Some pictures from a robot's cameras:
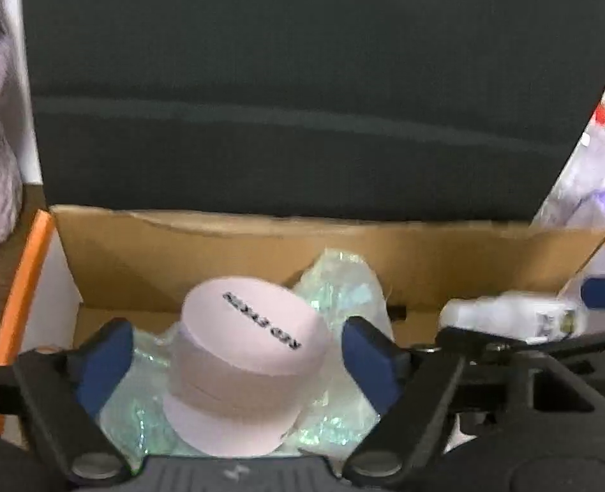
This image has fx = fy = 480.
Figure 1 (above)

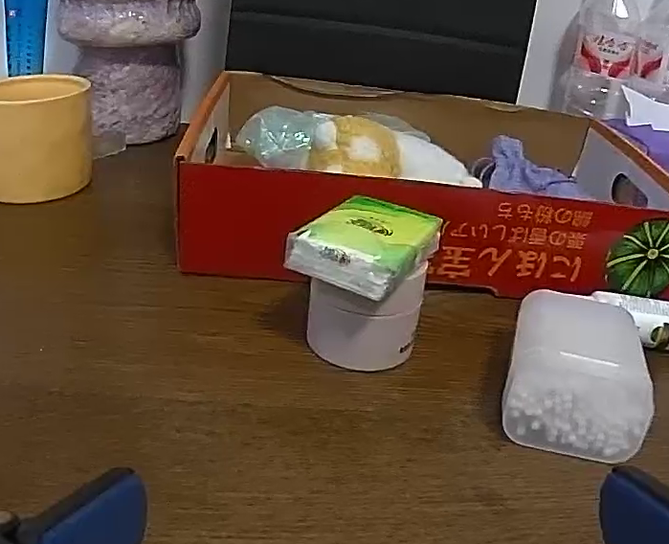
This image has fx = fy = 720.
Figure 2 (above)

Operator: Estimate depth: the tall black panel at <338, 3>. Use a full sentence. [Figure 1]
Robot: The z-distance from the camera to the tall black panel at <338, 3> is 0.150m.
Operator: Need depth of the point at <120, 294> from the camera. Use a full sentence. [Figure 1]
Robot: The point at <120, 294> has a depth from the camera of 0.232m.
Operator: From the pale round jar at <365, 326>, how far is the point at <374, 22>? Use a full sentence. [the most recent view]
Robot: Taking depth into account, the pale round jar at <365, 326> and the point at <374, 22> are 0.333m apart.
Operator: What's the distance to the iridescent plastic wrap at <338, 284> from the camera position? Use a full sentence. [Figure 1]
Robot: From where the picture was taken, the iridescent plastic wrap at <338, 284> is about 0.222m away.
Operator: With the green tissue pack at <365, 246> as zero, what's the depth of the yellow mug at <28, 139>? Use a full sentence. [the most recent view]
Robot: The difference in camera distance, the yellow mug at <28, 139> minus the green tissue pack at <365, 246>, is 0.161m.
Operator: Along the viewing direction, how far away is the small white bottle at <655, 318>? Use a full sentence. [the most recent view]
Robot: The camera sees the small white bottle at <655, 318> at a depth of 0.381m.
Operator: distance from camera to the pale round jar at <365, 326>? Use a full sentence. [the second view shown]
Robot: Along the camera's viewing axis, the pale round jar at <365, 326> is 0.337m out.
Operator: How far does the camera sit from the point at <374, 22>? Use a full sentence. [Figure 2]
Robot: The camera is separated from the point at <374, 22> by 0.574m.
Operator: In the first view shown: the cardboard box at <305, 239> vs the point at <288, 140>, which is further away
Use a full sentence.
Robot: Of the pair the cardboard box at <305, 239> and the point at <288, 140>, the one farther out is the cardboard box at <305, 239>.
